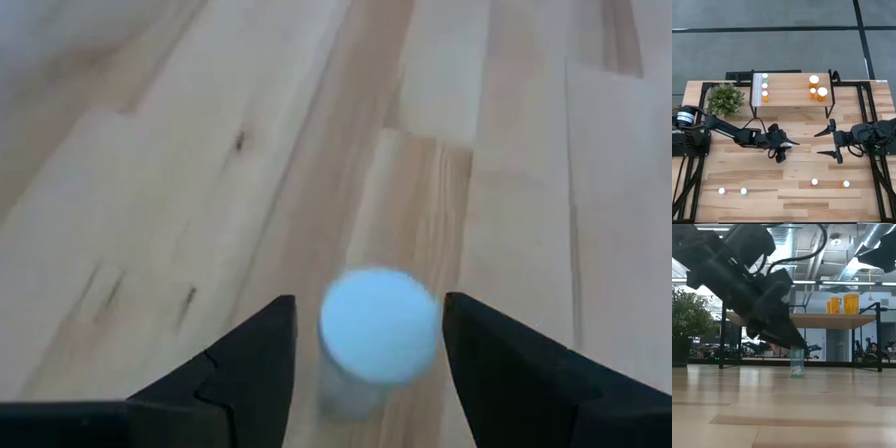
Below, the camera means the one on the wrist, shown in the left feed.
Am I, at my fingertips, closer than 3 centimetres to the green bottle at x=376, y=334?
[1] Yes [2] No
1
